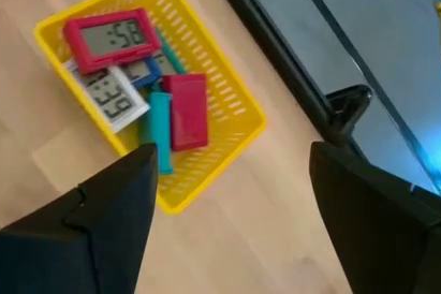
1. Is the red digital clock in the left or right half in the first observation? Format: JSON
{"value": "left"}
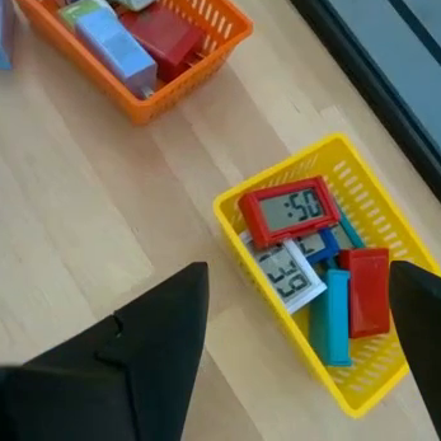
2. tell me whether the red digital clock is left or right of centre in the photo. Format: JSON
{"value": "right"}
